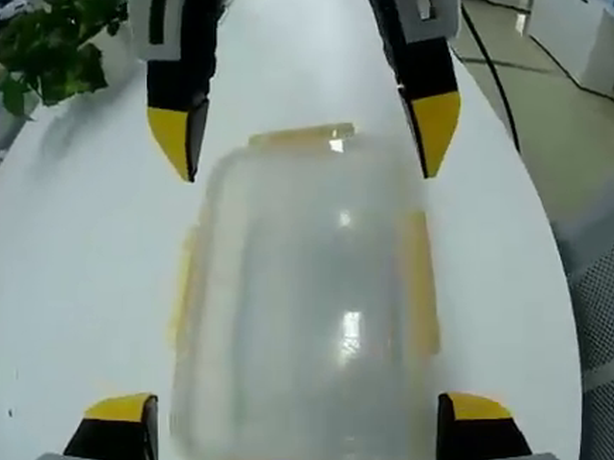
Q: Please tell me whether the white table seen at <64, 270> or the food container seen at <297, 305> is farther from the camera.
A: white table
Q: Looking at this photo, what's the depth of the spot at pixel <534, 174>? Measure in millimetres. A rough figure will do.
A: 1078
Q: How far back is the spot at pixel <216, 278> relative to the spot at pixel <150, 85>, as seen by the camera? Measure in millimetres. A rough figure will do.
A: 105
Q: From where this photo was taken, how far away is the spot at pixel <312, 297>? Measure in millimetres. A rough figure will do.
A: 191
Q: Work out which of the spot at pixel <501, 298> and the spot at pixel <150, 52> is closer to the camera.
A: spot at pixel <150, 52>
Q: Estimate how far from the lens the spot at pixel <383, 383> is. Measure in millimetres. A rough figure will do.
A: 156
